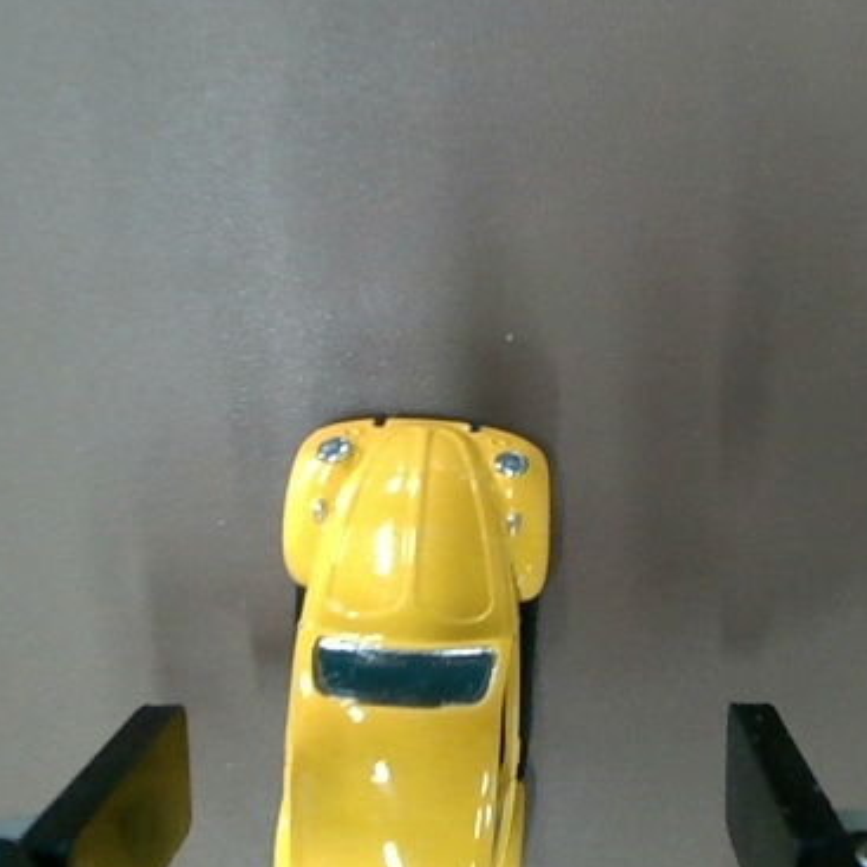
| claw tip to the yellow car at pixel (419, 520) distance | 3.9 centimeters |
